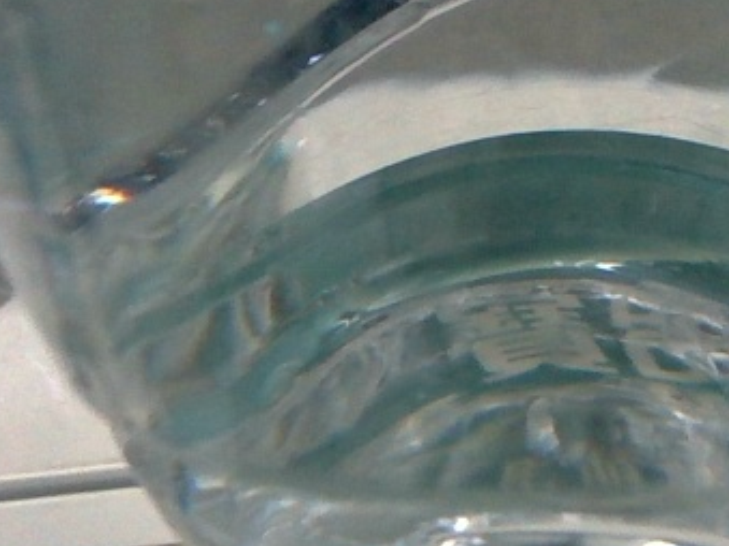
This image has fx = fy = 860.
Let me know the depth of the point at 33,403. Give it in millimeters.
About 361 mm

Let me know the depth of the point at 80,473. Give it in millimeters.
About 334 mm

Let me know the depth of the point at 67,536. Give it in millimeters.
About 337 mm

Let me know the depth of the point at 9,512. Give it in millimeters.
About 335 mm

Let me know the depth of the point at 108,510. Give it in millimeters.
About 331 mm

